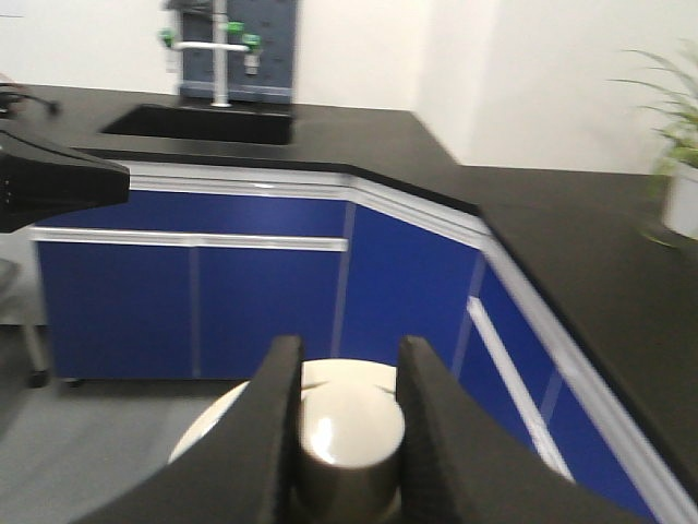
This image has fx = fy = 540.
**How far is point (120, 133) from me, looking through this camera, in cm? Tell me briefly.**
From the viewpoint of this photo, point (120, 133) is 155.2 centimeters away.

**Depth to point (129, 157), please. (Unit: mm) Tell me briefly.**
The camera is separated from point (129, 157) by 1312 millimeters.

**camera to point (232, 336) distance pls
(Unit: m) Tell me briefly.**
Point (232, 336) has a depth from the camera of 1.552 meters.

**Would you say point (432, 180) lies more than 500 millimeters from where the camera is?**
Yes.

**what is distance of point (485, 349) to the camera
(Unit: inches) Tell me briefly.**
Seen from the camera, point (485, 349) lies at a depth of 44.6 inches.

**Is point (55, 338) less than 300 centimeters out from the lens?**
Yes.

